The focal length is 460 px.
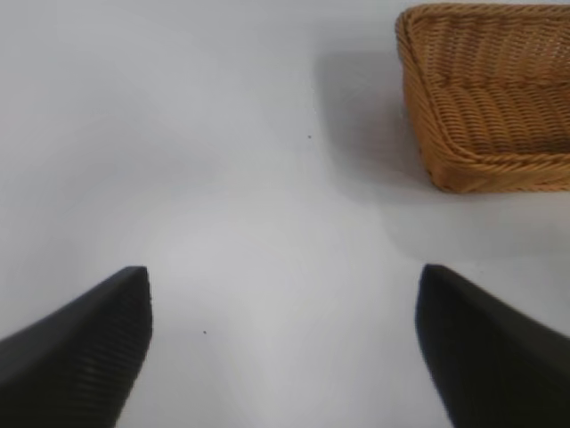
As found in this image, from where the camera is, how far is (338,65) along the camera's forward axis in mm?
521

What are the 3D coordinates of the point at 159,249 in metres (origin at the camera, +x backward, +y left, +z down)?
(-0.386, 0.109, 0.040)

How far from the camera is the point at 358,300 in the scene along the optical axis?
0.37 m

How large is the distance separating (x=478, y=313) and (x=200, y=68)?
46.6 centimetres

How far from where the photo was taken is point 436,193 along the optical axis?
43.5 cm

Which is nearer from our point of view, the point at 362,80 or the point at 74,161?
the point at 74,161

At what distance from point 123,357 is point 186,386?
0.809ft

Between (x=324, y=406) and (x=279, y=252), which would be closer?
(x=324, y=406)

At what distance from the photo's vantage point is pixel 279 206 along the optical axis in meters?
0.42

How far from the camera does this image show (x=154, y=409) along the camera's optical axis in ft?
1.05

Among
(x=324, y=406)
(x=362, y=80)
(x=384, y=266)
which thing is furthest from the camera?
(x=362, y=80)

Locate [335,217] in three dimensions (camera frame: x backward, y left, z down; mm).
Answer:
(-415, -40, 14)

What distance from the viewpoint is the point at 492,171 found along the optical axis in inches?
13.48

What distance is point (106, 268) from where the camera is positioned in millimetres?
374

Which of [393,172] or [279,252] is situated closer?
[279,252]

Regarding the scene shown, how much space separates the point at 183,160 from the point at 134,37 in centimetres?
18.5

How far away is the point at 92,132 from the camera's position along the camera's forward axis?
449 mm

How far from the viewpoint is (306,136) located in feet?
1.52

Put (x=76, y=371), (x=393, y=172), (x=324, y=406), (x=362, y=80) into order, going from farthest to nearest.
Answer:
(x=362, y=80) → (x=393, y=172) → (x=324, y=406) → (x=76, y=371)

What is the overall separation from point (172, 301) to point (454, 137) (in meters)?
0.30

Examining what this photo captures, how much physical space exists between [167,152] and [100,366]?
36.5 centimetres

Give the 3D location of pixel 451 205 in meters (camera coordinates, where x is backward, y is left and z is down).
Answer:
(-0.428, -0.149, 0.003)

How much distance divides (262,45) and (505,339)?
497mm
